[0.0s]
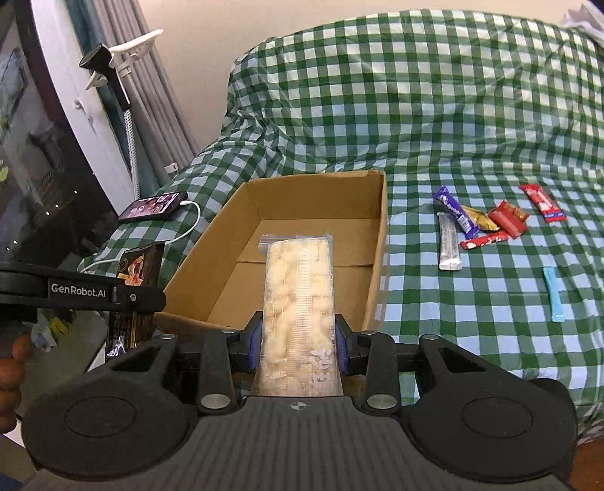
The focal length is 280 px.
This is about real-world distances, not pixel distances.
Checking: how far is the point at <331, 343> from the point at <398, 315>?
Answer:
They're about 0.297 m apart.
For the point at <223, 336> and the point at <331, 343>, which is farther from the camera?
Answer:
The point at <331, 343> is more distant.
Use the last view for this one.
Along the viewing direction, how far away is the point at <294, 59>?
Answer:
Close to 0.637 m.
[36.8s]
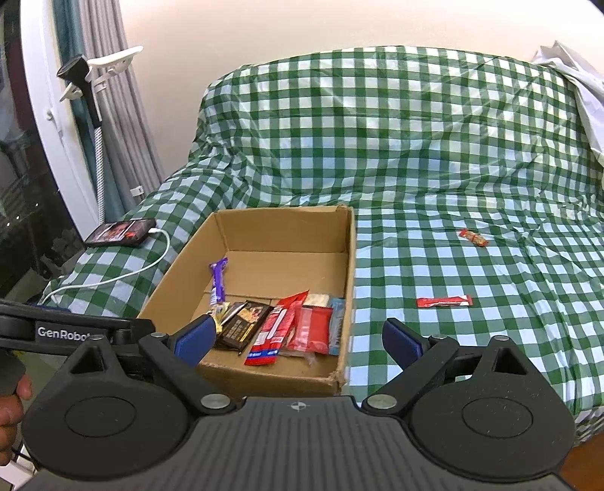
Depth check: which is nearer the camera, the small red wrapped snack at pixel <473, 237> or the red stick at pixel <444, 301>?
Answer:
Pretty sure it's the red stick.
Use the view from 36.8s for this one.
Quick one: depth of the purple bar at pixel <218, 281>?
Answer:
Looks like 0.475 m.
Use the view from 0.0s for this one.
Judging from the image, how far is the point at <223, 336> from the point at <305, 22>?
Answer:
It's about 0.927 m.
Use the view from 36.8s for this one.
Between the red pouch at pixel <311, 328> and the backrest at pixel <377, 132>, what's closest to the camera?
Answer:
the red pouch
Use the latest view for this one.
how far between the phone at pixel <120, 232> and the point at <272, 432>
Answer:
Best guess: 0.518 m.
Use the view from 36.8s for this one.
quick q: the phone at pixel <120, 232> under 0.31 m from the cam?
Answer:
no
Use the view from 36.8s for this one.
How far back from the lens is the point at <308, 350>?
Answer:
Roughly 0.339 m from the viewpoint.
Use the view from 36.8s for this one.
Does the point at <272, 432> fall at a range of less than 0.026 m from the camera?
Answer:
no
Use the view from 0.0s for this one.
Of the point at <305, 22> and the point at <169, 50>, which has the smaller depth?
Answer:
The point at <305, 22> is in front.
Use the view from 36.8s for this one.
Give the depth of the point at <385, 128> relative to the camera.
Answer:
Estimated at 0.656 m.
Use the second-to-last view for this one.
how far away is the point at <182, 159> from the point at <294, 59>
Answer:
Roughly 0.626 m.
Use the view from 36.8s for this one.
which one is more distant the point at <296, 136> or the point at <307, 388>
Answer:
The point at <296, 136> is more distant.
